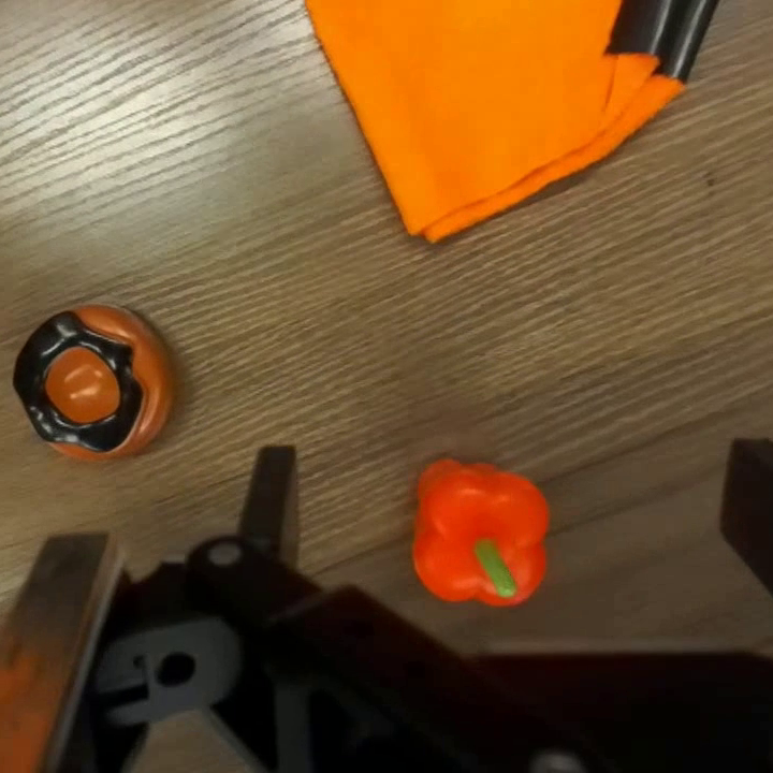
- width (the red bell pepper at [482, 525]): 4.7 cm.
